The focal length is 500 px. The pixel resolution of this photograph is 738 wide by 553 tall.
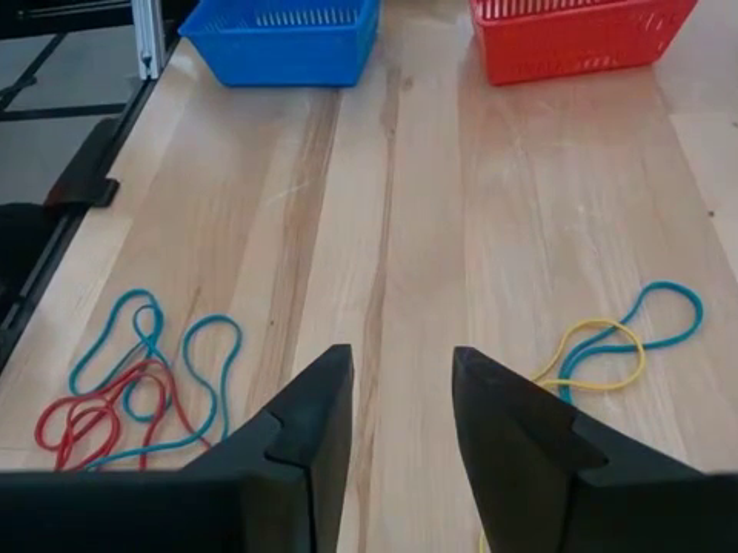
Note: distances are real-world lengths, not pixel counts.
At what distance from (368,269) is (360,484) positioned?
12.4cm

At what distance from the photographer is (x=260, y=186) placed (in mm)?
359

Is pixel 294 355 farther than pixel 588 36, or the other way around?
pixel 588 36

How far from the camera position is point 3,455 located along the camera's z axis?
26.3 cm

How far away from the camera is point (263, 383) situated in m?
0.268

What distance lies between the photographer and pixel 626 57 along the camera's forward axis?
0.367 meters

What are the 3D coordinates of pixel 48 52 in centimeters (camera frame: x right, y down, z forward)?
(-154.3, -107.6, 234.5)

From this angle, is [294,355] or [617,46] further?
[617,46]

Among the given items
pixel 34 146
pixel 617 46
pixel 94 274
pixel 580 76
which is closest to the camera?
pixel 94 274

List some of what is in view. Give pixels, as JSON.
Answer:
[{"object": "blue band", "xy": [620, 347]}]

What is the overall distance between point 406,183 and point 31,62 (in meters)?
2.716

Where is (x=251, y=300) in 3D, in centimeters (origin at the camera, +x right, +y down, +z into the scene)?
(-7.2, 1.4, 30.1)

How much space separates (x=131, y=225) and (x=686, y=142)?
382mm

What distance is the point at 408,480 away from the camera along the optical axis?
230 millimetres

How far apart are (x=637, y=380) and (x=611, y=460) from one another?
0.208 m

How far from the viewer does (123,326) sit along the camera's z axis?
30.3 centimetres

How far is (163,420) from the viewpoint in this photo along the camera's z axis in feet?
0.860

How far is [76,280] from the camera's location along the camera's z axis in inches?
13.02
